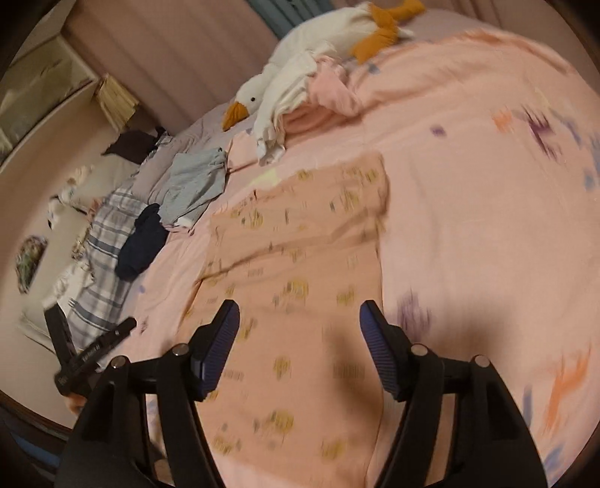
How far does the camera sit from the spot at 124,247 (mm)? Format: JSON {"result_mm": 674}
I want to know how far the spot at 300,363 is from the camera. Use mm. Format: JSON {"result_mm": 217}
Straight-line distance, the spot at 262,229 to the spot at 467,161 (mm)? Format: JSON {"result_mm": 334}
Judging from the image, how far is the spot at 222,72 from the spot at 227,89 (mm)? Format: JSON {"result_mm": 125}
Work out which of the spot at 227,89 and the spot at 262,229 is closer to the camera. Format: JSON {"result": "spot at 262,229"}
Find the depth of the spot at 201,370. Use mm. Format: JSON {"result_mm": 66}
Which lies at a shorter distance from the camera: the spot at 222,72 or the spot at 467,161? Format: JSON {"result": "spot at 467,161"}
